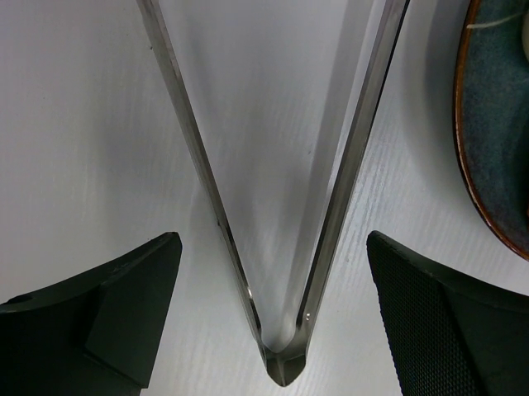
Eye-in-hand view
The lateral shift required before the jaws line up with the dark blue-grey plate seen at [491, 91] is 9.9 cm to the right.
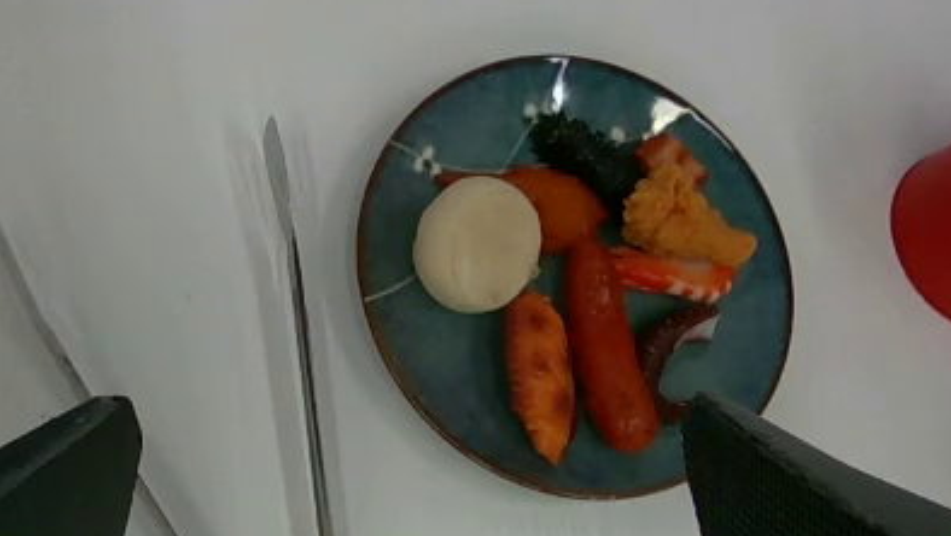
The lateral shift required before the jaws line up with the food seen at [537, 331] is 5.9 cm to the right.
